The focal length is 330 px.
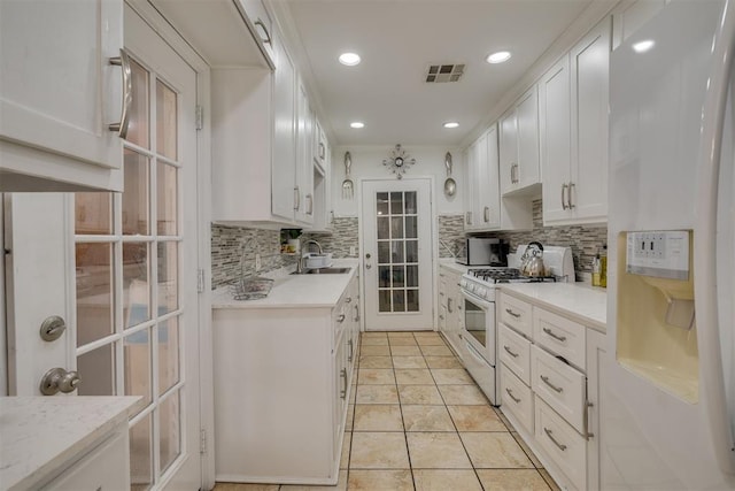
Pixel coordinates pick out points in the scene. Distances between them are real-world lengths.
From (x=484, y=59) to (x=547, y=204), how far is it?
1091mm

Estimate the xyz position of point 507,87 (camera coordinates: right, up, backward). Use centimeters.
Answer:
(115, 129, -271)

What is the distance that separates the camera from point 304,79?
8.03ft

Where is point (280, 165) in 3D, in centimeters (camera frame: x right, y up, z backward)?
(-47, 44, -178)

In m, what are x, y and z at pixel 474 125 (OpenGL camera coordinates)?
(1.18, 1.31, -3.62)

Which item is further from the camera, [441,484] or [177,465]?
[441,484]

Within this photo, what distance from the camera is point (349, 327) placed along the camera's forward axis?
2.57m

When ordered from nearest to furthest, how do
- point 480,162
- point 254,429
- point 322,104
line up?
point 254,429, point 322,104, point 480,162

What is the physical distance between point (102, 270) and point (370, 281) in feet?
11.5

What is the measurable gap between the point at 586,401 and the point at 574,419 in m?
0.12

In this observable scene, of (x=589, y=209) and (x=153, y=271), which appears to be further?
(x=589, y=209)

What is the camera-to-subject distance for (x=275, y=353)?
157 centimetres

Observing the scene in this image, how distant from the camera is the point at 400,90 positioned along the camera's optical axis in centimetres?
272

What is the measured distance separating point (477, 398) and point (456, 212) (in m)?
2.52

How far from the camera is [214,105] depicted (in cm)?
162

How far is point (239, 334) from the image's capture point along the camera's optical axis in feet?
5.19

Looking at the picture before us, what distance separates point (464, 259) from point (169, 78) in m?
3.65

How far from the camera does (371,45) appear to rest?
209cm

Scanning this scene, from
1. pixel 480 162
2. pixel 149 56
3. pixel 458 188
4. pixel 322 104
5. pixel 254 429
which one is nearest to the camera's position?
pixel 149 56

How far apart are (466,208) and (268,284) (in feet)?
10.3

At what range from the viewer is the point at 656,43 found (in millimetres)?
773

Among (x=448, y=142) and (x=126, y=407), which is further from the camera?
(x=448, y=142)

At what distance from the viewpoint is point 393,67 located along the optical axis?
2.35 metres
